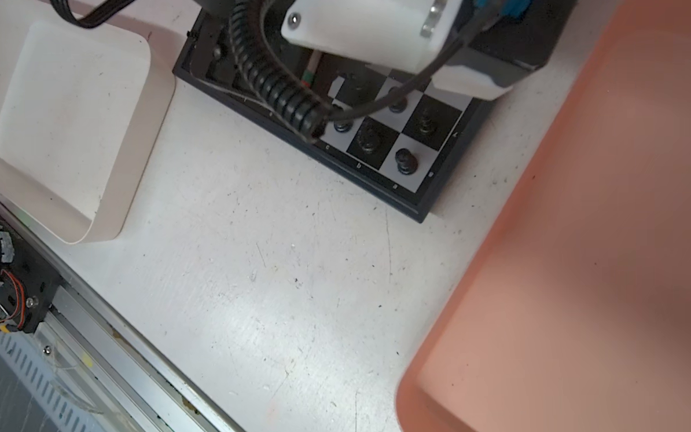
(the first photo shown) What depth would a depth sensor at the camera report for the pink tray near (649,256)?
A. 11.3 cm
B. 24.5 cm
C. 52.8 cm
B
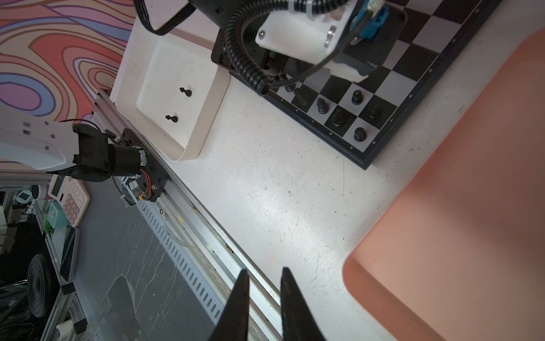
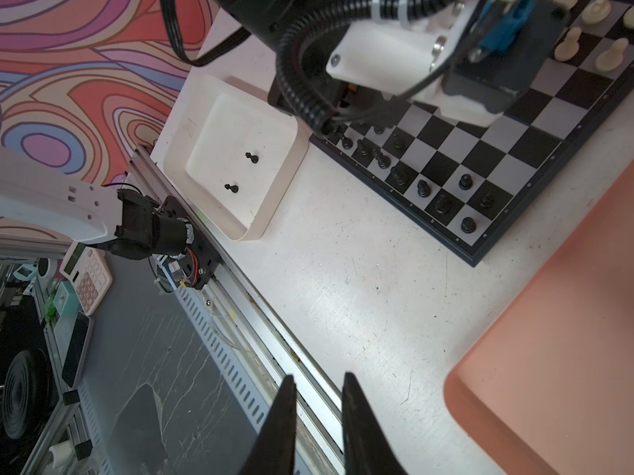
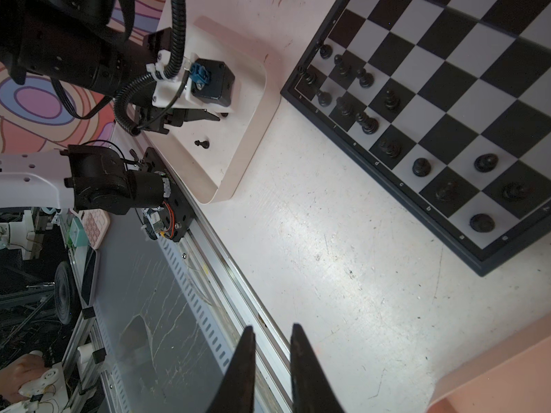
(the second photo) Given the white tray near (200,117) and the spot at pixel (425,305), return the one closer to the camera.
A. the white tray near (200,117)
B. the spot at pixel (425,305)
B
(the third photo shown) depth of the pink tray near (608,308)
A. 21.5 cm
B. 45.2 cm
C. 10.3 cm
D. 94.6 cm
A
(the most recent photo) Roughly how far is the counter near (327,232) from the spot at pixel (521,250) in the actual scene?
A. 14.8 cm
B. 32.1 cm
A
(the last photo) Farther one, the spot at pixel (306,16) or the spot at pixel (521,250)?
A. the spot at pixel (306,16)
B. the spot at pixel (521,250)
A
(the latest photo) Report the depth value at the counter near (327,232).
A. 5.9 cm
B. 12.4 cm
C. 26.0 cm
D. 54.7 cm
C
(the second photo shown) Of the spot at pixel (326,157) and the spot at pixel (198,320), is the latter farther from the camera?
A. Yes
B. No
A
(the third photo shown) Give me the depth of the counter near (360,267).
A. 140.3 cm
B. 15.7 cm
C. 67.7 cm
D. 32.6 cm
D
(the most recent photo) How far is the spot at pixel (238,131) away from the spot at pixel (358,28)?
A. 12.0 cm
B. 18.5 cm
B
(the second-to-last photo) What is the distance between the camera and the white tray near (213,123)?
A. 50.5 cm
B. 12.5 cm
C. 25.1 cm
A
